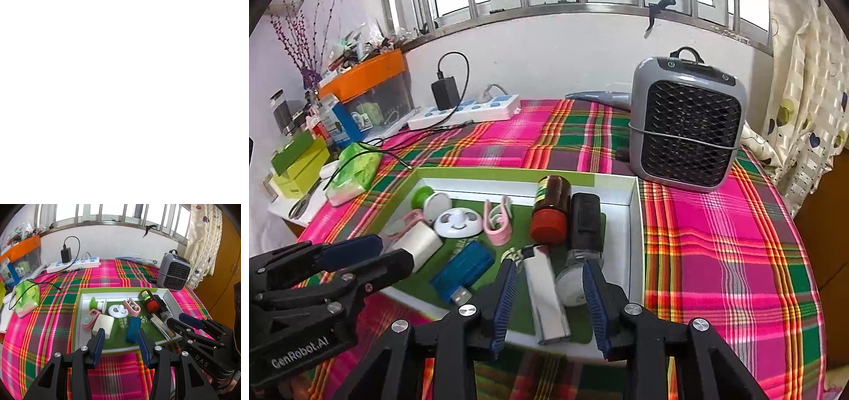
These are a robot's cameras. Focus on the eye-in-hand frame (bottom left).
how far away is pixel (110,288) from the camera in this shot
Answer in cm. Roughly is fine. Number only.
21
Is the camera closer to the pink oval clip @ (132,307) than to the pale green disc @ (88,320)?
Nope.
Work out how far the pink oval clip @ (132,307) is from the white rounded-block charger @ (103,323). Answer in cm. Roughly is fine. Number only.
8
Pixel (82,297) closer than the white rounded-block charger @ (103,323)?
Nope.
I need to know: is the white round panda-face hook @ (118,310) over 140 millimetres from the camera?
Yep.
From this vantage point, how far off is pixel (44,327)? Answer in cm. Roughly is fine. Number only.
16
